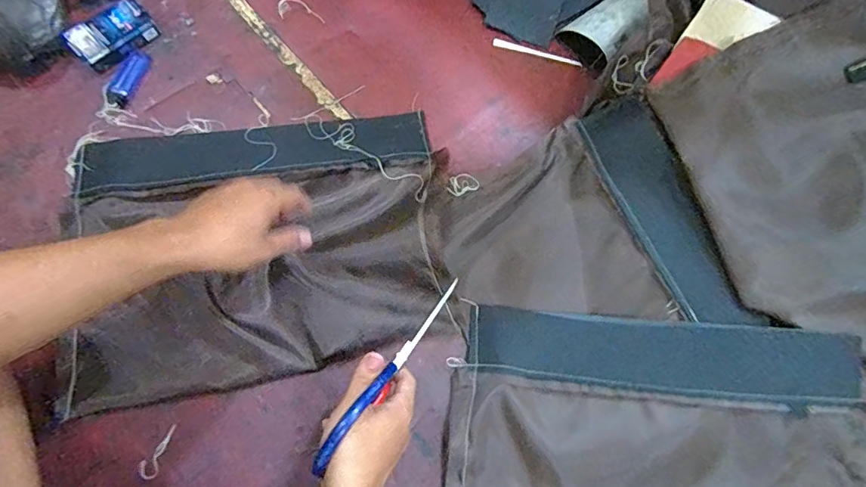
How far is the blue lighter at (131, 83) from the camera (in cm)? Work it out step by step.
Endpoints: (144, 52), (111, 104)
Real size ≈ 7.5 cm
Apparent size = √((144 - 111)² + (104 - 52)²) = 62 px
Focal length ≈ 490 px
Distance from the camera = focal length × real size / apparent size = 490 × 7.5 / 62 = 59.3 cm
